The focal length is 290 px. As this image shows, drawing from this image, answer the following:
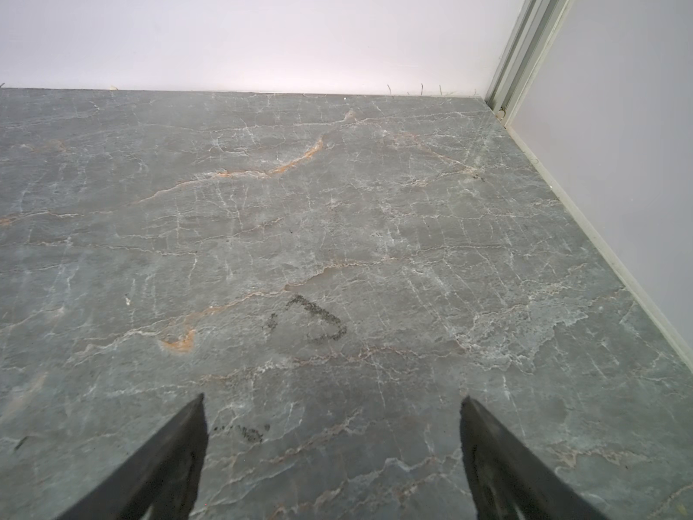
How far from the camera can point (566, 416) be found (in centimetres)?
16.7

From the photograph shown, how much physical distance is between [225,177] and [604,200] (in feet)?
1.09

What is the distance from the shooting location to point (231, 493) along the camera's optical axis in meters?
0.13

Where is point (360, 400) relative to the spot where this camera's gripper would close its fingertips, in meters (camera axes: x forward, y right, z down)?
(0.065, 0.013, 0.024)

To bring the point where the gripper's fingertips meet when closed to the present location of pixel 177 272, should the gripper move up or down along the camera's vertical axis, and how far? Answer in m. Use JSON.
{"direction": "up", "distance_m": 0.039}

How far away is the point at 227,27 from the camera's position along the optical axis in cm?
33.0

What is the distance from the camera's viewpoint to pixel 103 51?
1.083ft

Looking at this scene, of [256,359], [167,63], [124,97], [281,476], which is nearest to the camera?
[281,476]

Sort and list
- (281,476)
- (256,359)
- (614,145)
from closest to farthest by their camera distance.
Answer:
(281,476) < (256,359) < (614,145)

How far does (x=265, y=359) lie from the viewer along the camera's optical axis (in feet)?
0.55

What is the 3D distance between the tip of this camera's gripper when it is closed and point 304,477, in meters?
0.07

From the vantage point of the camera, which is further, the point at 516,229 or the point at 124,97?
the point at 124,97

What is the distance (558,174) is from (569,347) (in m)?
0.19

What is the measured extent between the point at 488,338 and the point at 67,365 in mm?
246

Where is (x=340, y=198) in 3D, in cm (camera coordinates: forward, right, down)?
(25.3, -0.6, -5.1)

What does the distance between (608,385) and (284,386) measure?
0.19 metres

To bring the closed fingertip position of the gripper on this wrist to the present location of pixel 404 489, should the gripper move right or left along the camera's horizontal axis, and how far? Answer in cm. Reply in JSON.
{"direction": "right", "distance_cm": 3.2}

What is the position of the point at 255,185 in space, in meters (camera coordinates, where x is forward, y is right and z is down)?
(0.253, -0.081, -0.062)

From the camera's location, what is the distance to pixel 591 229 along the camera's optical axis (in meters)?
0.26

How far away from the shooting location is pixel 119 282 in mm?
188

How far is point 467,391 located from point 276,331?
0.11 meters

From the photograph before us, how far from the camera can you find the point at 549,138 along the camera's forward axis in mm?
320

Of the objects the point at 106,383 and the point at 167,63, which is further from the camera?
the point at 167,63

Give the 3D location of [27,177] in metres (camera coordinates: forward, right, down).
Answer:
(0.237, -0.276, -0.066)

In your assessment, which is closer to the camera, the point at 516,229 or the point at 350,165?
the point at 516,229

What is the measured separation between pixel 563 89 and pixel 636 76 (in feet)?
0.22

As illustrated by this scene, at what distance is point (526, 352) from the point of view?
187mm
